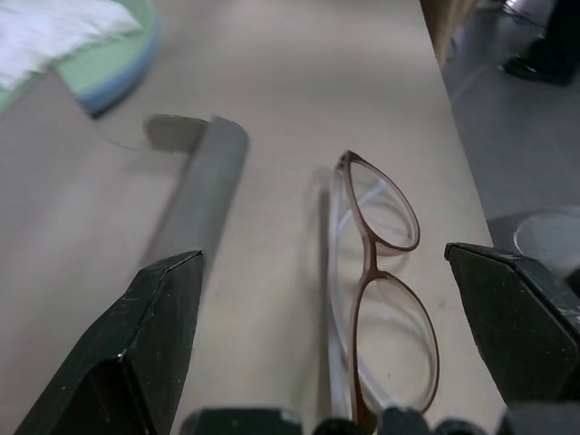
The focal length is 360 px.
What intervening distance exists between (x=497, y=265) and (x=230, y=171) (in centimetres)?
14.9

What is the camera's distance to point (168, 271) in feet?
0.261

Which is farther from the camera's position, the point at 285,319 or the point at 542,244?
the point at 542,244

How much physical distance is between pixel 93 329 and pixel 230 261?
12.0 centimetres

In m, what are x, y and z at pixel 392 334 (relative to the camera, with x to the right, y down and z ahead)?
(0.049, 0.056, 0.171)

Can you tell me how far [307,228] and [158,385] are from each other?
13.7 centimetres

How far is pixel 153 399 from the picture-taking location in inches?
2.56

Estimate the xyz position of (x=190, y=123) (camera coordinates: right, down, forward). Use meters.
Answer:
(-0.063, -0.061, 0.228)

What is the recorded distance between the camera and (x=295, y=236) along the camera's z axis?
0.638 ft

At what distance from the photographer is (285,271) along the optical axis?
0.182 meters

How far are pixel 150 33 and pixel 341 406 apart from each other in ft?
0.936

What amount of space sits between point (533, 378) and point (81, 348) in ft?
0.274

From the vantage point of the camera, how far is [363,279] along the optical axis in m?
0.182

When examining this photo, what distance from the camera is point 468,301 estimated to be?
9.3 cm

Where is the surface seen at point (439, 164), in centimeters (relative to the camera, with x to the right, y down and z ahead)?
(10.0, -3.6, 23.7)

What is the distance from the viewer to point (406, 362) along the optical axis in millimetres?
162

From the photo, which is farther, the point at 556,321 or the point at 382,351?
the point at 382,351

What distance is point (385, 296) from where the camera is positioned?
0.600 ft

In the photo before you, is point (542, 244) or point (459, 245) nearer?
point (459, 245)

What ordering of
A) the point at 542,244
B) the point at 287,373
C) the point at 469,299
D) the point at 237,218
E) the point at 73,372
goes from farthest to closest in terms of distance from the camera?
the point at 542,244 > the point at 237,218 > the point at 287,373 > the point at 469,299 > the point at 73,372

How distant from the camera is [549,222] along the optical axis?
333mm

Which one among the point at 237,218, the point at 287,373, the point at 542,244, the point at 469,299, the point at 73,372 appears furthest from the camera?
the point at 542,244

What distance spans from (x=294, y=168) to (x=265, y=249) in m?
0.062
